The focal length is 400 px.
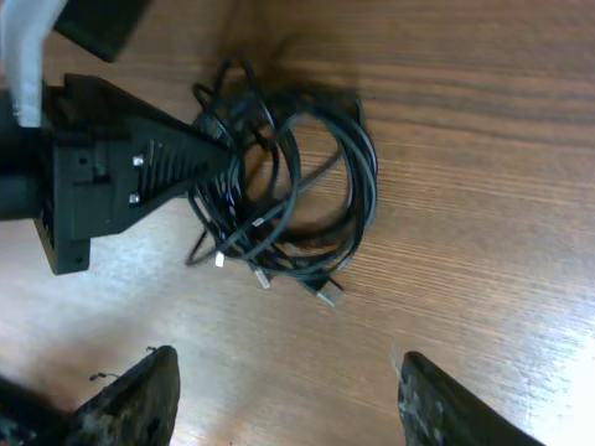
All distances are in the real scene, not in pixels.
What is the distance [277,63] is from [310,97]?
0.030m

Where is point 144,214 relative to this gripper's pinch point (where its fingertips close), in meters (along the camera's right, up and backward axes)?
(-0.076, 0.039, -0.107)

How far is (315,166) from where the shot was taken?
238 millimetres

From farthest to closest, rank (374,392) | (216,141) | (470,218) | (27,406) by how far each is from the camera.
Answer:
(27,406)
(374,392)
(216,141)
(470,218)

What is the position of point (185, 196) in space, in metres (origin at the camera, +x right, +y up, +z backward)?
(-0.078, 0.019, -0.279)

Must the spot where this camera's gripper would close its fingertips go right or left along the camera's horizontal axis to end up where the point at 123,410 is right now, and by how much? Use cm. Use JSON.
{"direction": "left", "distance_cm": 2.7}

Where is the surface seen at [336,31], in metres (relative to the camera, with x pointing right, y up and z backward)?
(0.021, 0.102, -0.213)

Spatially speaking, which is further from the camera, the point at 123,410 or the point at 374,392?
the point at 374,392

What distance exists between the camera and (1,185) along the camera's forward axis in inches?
6.01

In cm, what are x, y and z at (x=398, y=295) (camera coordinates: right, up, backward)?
(5.9, -4.3, -23.7)

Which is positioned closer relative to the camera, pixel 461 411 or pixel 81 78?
pixel 461 411

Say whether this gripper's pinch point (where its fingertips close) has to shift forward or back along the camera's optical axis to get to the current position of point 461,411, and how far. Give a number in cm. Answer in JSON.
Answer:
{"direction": "back", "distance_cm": 3.0}

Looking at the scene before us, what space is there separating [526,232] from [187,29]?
226 millimetres

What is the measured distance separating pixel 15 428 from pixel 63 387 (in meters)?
0.076

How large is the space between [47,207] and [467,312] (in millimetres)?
214

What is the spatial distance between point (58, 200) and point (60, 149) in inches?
0.81

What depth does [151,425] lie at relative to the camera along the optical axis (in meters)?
0.078

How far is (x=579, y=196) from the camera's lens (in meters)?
0.188

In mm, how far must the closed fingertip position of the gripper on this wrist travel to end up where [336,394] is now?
200

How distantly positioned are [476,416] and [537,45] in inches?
7.04

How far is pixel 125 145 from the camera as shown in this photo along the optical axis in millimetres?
162

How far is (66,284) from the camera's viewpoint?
366 mm

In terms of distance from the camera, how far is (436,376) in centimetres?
7.8

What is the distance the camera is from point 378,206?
22.8cm

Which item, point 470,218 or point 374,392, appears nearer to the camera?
point 470,218

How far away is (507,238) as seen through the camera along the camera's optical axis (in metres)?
0.206

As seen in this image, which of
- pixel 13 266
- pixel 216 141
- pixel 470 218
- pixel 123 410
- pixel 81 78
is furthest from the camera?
pixel 13 266
